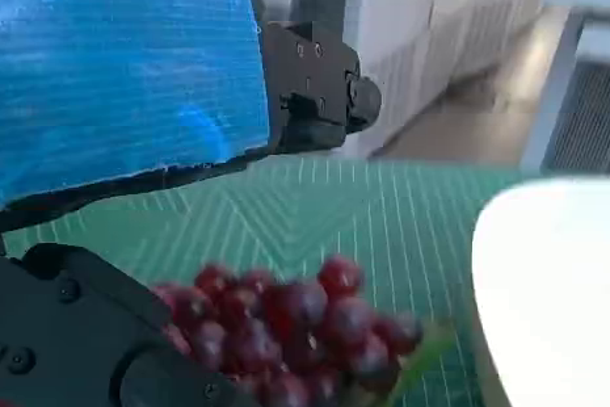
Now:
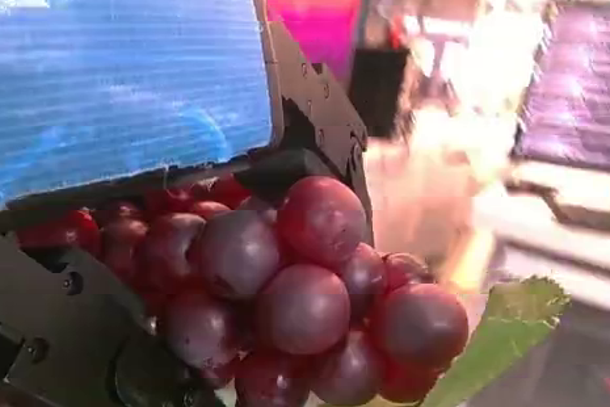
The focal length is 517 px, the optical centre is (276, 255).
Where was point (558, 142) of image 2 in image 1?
out of view
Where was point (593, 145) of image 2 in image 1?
out of view
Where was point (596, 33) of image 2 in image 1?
out of view
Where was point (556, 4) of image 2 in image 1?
out of view
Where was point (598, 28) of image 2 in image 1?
out of view
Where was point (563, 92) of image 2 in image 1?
out of view
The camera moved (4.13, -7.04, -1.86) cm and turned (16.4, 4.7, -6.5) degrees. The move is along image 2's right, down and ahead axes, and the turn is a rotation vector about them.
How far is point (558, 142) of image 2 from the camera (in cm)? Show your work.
In image 1: out of view, so can't triangulate
Estimated depth ≈ 126.4 cm
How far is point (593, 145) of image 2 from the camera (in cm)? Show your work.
In image 1: out of view, so can't triangulate
Estimated depth ≈ 123.1 cm
